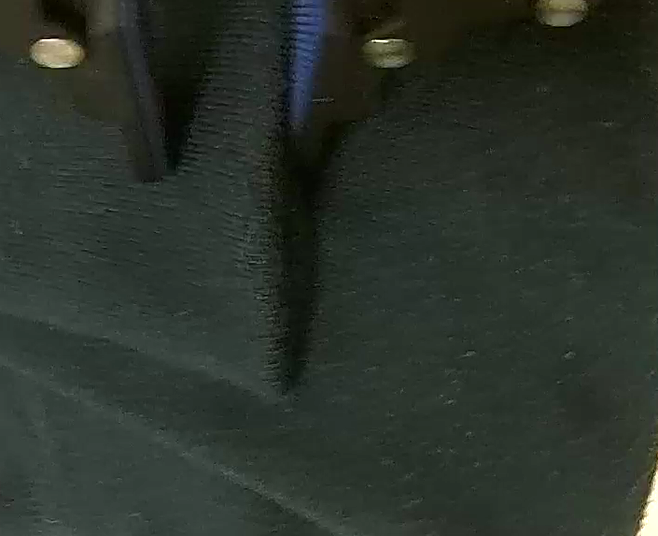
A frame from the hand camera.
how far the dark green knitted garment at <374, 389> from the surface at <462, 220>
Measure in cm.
4
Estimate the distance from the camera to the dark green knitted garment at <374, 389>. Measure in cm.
12
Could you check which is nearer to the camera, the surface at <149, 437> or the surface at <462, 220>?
surface at <462, 220>
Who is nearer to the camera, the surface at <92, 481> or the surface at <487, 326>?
surface at <487, 326>
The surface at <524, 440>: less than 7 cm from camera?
No
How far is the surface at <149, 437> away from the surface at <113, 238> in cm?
5
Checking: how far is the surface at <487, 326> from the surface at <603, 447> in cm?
4
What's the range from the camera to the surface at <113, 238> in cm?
12
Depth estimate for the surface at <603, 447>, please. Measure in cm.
11
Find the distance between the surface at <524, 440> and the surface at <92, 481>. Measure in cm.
12
